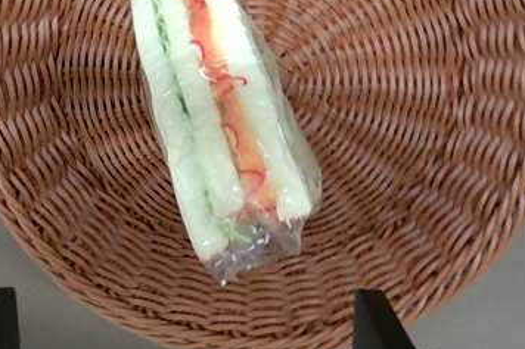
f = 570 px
Question: Locate the basket at pixel 450,47 first; is the sandwich on its left or right side in the image?
(1) right
(2) left
Answer: (2) left

Question: If someone slid the basket at pixel 450,47 over to the sandwich, would it travel up or down in the frame?
(1) down
(2) up
Answer: (1) down

Question: Quick check: if the gripper pushes 3.8 cm straight ahead, do the fingertips go beyond the sandwich?
(1) Yes
(2) No
Answer: (2) No

